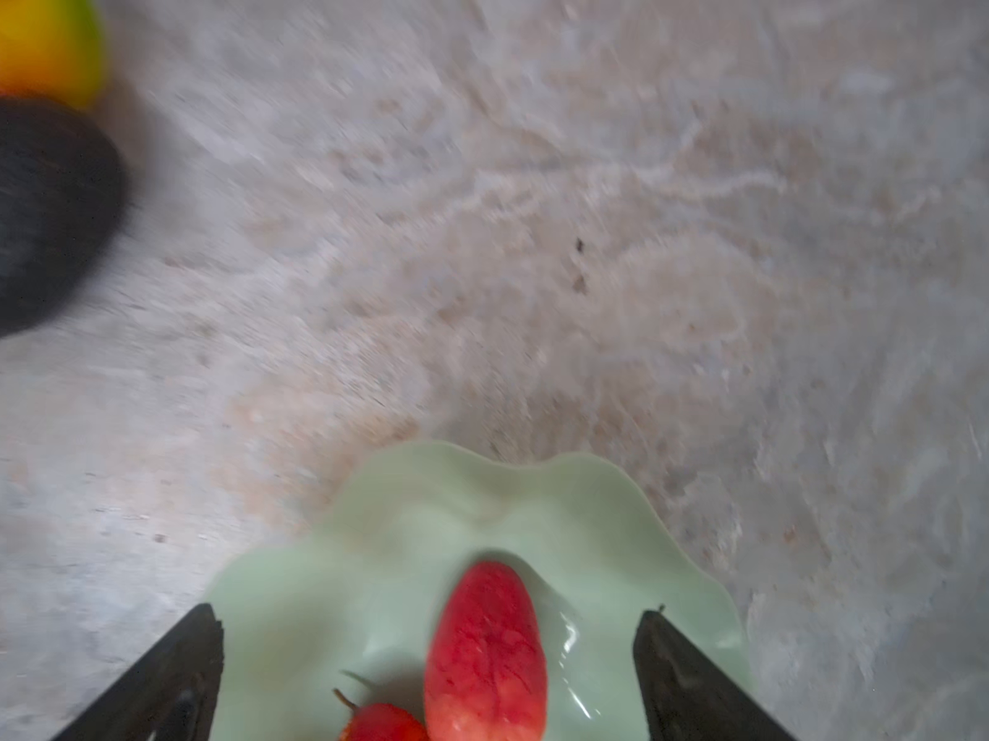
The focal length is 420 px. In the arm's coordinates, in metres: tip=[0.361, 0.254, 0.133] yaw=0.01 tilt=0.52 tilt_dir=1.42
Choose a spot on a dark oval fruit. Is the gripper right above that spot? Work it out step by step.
Dark oval fruit: pixel (26, 181)
Going straight down, the gripper lands at: (421, 522)
Offset right in the image ≈ -0.151 m
Offset up in the image ≈ 0.129 m
Image right, in the arm's axes = (cos(yaw), sin(yaw)) = (cos(0.01), sin(0.01)) = (1.000, 0.010)
Image up, in the arm's axes = (-sin(yaw), cos(yaw)) = (-0.010, 1.000)
Move = offset right × image right + offset up × image up = -0.151 × (1.000, 0.010) + 0.129 × (-0.010, 1.000) = (-0.152, 0.127) m
Goal = tip + move = (0.361, 0.254) + (-0.152, 0.127) = (0.209, 0.381) m
Distance to move = √((-0.152)² + 0.127²) = 0.198 m
Lined up (within 0.02 m)? 0.198 ≥ 0.02, so no
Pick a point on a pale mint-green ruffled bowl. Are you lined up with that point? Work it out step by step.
Pale mint-green ruffled bowl: pixel (327, 608)
Going straight down, the gripper lands at: (421, 522)
Offset right in the image ≈ -0.042 m
Offset up in the image ≈ -0.038 m
Image right, in the arm's axes = (cos(yaw), sin(yaw)) = (cos(0.01), sin(0.01)) = (1.000, 0.010)
Image up, in the arm's axes = (-sin(yaw), cos(yaw)) = (-0.010, 1.000)
Move = offset right × image right + offset up × image up = -0.042 × (1.000, 0.010) + (-0.038) × (-0.010, 1.000) = (-0.042, -0.038) m
Goal = tip + move = (0.361, 0.254) + (-0.042, -0.038) = (0.319, 0.216) m
Distance to move = √((-0.042)² + (-0.038)²) = 0.057 m
Lined up (within 0.02 m)? 0.057 ≥ 0.02, so no
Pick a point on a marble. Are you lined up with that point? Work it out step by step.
Marble: pixel (666, 235)
Going straight down, the gripper lands at: (421, 522)
Offset right in the image ≈ 0.129 m
Offset up in the image ≈ 0.132 m
Image right, in the arm's axes = (cos(yaw), sin(yaw)) = (cos(0.01), sin(0.01)) = (1.000, 0.010)
Image up, in the arm's axes = (-sin(yaw), cos(yaw)) = (-0.010, 1.000)
Move = offset right × image right + offset up × image up = 0.129 × (1.000, 0.010) + 0.132 × (-0.010, 1.000) = (0.128, 0.133) m
Goal = tip + move = (0.361, 0.254) + (0.128, 0.133) = (0.489, 0.387) m
Distance to move = √(0.128² + 0.133²) = 0.185 m
Lined up (within 0.02 m)? 0.185 ≥ 0.02, so no
